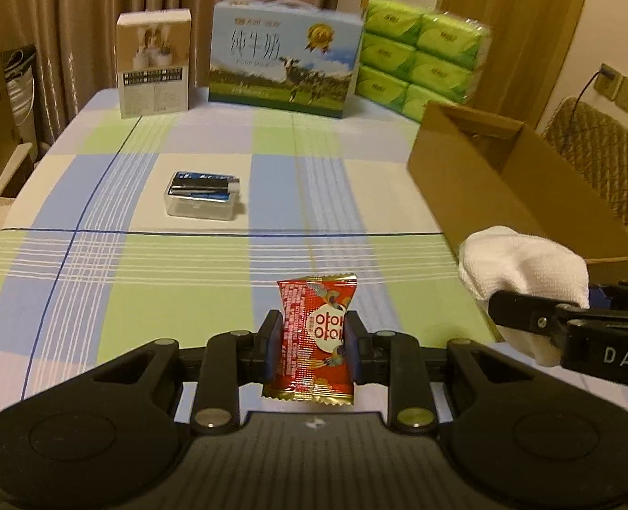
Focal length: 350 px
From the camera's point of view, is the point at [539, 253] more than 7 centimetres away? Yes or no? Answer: Yes
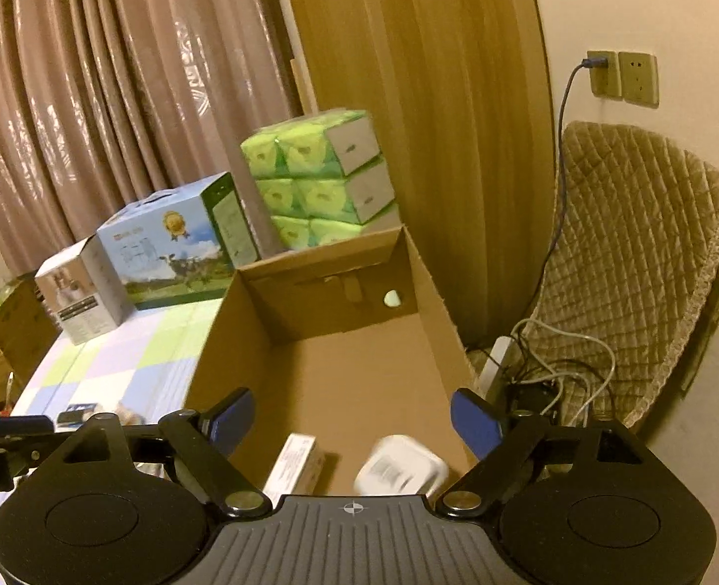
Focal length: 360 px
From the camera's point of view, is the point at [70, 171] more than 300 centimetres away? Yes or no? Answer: No
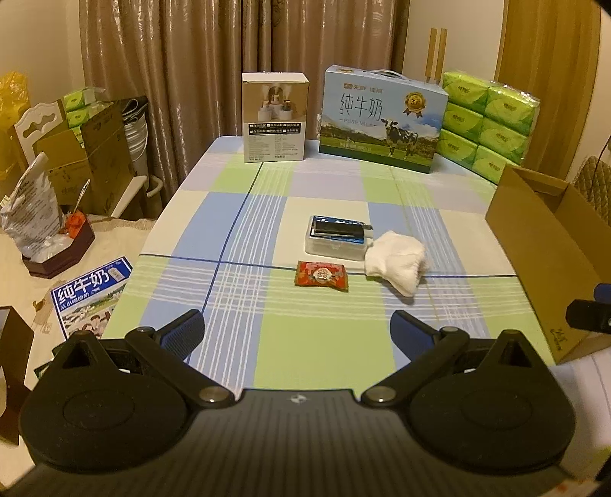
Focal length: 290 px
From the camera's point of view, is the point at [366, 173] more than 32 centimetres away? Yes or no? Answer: Yes
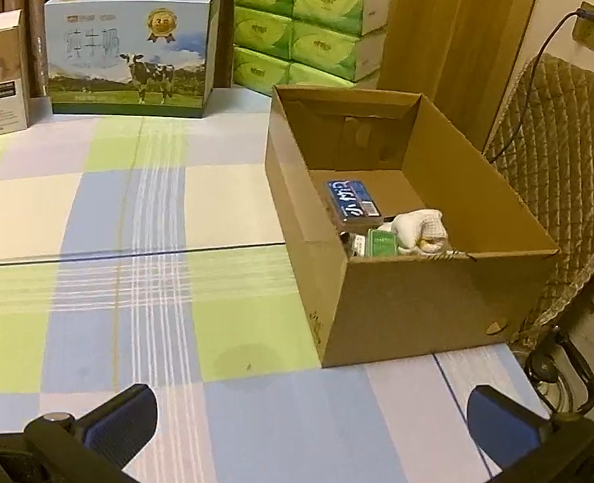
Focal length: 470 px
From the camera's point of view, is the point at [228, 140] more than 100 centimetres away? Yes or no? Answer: No
